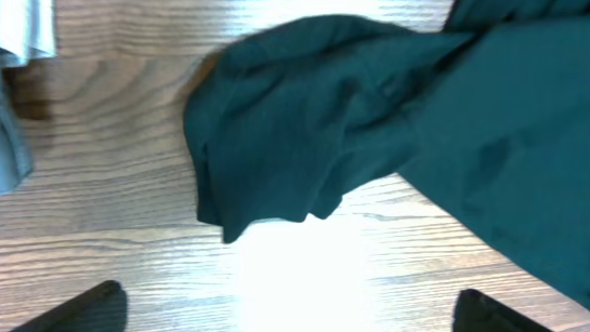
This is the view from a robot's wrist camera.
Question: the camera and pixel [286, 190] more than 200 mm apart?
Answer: yes

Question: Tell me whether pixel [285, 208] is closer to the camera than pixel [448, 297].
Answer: yes

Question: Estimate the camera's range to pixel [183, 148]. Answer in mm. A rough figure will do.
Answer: 250

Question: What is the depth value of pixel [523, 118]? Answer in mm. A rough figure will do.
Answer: 286

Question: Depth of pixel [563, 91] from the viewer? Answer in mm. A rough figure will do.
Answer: 283

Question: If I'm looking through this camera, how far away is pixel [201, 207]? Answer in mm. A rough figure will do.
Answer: 266

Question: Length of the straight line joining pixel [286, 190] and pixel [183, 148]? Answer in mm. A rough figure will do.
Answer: 80

